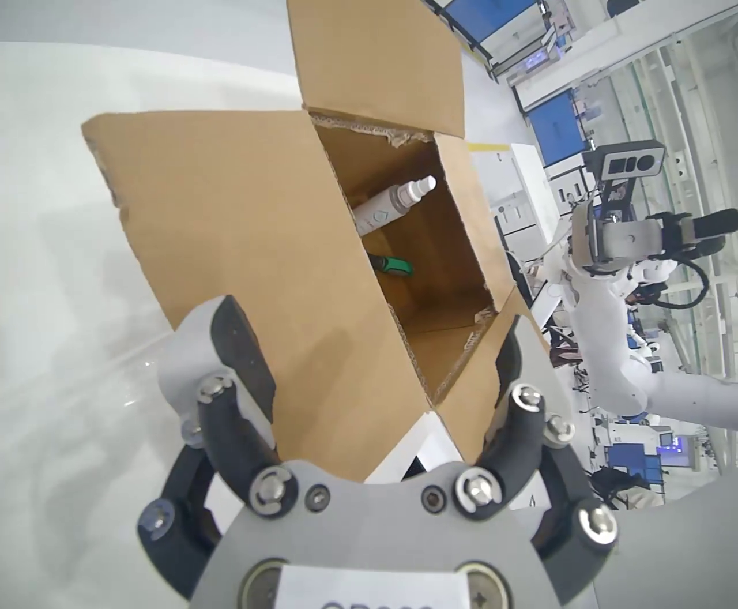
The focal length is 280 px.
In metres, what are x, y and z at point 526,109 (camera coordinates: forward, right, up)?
(5.141, 2.912, 3.785)

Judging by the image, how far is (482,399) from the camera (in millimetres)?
255

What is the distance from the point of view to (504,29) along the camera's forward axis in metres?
3.55

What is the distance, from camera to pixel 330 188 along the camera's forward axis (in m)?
0.18

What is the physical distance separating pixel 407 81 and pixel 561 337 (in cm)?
272.4

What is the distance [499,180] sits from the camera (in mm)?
3482

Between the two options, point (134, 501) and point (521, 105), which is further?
point (521, 105)

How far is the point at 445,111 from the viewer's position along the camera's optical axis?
0.33 meters

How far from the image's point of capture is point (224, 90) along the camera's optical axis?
0.31 metres

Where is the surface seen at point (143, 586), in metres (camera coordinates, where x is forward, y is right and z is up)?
(0.183, -0.177, -0.214)

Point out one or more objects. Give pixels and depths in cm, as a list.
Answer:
- bottle (392,205): 34.4 cm

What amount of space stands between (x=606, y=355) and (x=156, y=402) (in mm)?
614

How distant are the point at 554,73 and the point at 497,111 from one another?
174.7cm

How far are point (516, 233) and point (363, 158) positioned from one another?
3113mm

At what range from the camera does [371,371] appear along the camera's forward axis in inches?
7.40

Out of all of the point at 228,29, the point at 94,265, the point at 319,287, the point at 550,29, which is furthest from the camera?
the point at 550,29

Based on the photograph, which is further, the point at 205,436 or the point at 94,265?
the point at 94,265

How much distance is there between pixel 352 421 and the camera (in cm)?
17.5
